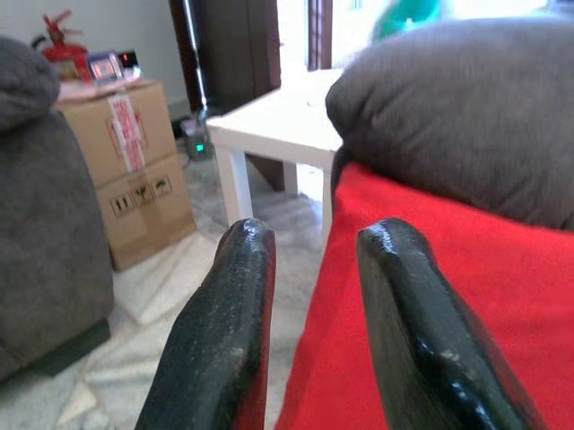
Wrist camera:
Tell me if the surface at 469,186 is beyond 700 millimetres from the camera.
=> Nope.
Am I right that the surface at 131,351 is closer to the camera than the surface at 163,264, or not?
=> Yep.
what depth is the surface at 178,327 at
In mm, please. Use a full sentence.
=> In camera coordinates, the surface at 178,327 has a depth of 63 millimetres.
